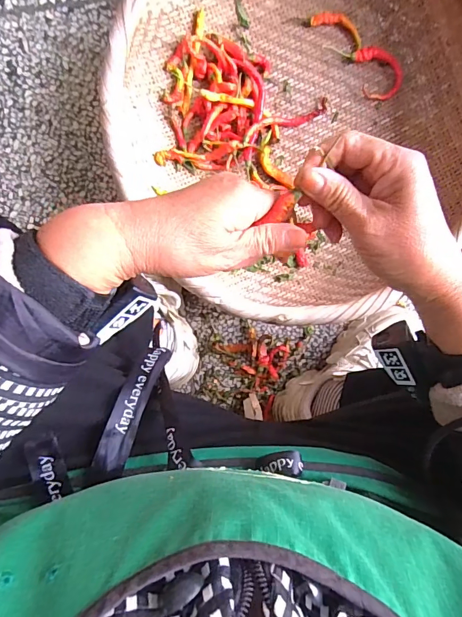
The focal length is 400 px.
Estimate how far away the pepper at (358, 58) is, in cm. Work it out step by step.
Edge pixels: (330, 46), (374, 100)
Actual size ≈ 10.3 cm
Size in pixels = √((374 - 330)² + (100 - 46)²) = 70 px
Distance from the camera = focal length × actual size / size in pixels = 400 × 10.3 / 70 = 58.9 cm
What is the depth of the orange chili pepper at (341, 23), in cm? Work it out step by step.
Edge pixels: (309, 18), (361, 46)
Actual size ≈ 8.7 cm
Size in pixels = √((361 - 309)² + (46 - 18)²) = 59 px
Distance from the camera = focal length × actual size / size in pixels = 400 × 8.7 / 59 = 59.0 cm
